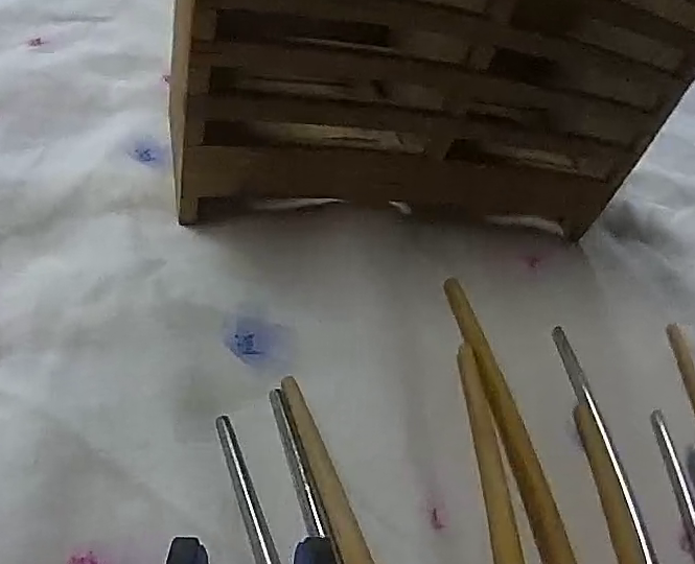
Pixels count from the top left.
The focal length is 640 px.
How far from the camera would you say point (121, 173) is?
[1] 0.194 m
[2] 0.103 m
1
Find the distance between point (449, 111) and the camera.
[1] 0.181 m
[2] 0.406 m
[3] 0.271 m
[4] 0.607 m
1
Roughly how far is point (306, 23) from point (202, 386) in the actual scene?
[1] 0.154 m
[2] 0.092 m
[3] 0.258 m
2
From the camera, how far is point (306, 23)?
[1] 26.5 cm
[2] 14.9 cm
2
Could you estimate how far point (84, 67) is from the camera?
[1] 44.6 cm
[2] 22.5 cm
2
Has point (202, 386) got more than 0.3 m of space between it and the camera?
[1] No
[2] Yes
1
